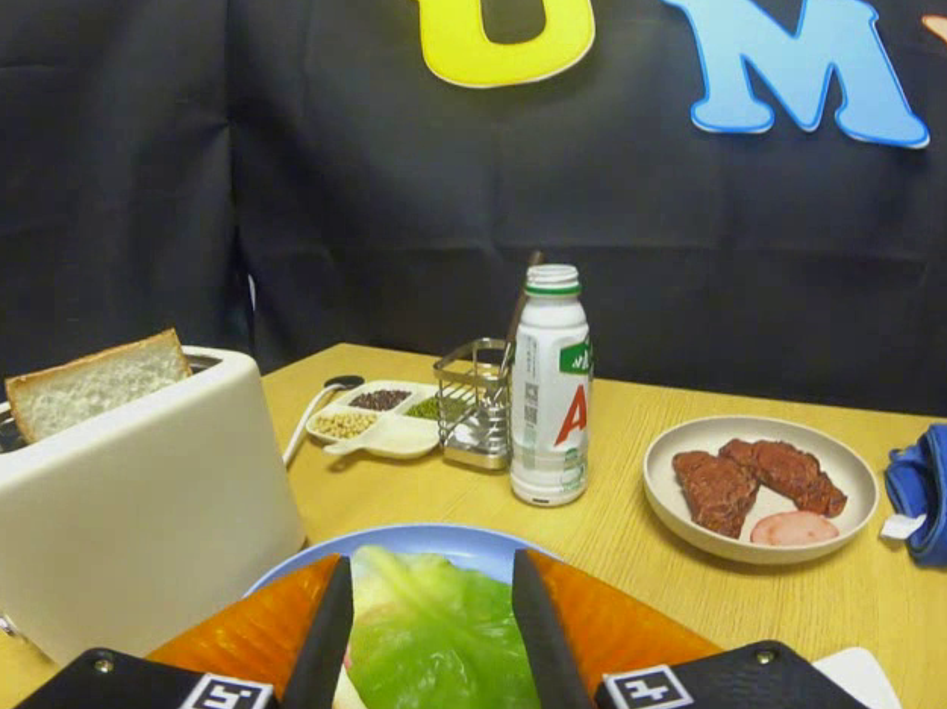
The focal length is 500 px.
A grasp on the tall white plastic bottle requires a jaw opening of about 5.9 cm.
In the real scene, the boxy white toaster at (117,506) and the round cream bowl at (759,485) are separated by 44.2 cm, point to point.
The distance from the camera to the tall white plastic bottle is 34.7 cm.
